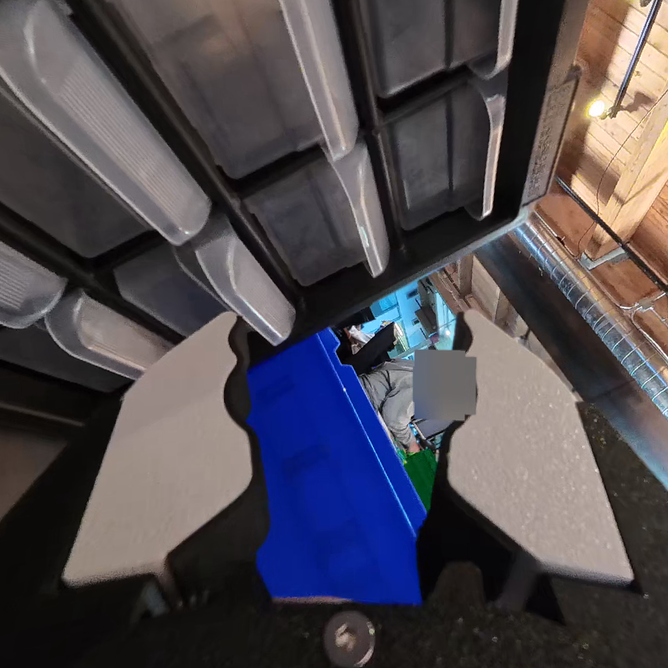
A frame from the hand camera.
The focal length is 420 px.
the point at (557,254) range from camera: 382.5cm.
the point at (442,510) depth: 7.1cm.
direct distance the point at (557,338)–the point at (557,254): 85.6cm.
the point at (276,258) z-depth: 15.0cm.
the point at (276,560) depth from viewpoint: 23.2cm.
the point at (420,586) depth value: 20.3cm.
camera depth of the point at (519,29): 11.1cm.
